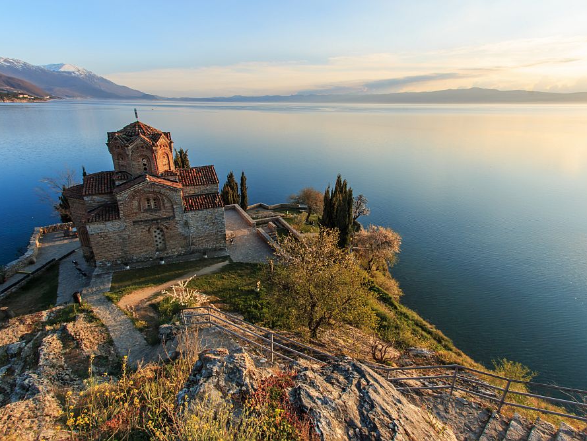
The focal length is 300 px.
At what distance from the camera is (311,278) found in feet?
45.8

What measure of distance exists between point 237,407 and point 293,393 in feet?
4.18

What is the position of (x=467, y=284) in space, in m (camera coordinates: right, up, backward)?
(16.28, -6.03, -28.51)

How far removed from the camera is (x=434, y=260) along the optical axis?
32458 millimetres

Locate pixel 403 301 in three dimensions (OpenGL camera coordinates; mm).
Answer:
(9484, -7010, -26127)

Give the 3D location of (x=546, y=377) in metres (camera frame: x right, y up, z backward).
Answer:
(16.20, -10.04, -19.51)

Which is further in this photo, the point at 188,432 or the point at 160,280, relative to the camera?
the point at 160,280

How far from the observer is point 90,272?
21.5 metres

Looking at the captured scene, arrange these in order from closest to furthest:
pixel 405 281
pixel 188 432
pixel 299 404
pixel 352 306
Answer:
pixel 188 432, pixel 299 404, pixel 352 306, pixel 405 281

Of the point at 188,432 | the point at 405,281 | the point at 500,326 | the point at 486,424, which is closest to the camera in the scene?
the point at 188,432

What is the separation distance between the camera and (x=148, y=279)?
19335 mm

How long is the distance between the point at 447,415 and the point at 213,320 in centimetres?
936

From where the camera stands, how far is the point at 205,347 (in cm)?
928

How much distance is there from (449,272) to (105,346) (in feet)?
95.5

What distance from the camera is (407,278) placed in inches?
1164

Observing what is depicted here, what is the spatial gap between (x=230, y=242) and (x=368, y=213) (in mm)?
21016

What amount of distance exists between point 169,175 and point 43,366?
544 inches

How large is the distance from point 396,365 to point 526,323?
16.1 metres

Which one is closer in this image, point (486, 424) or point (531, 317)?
point (486, 424)

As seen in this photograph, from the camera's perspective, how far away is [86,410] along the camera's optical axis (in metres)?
7.02

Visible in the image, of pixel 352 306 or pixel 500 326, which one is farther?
pixel 500 326

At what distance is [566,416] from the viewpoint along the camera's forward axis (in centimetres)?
734

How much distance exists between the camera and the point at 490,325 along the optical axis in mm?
23816
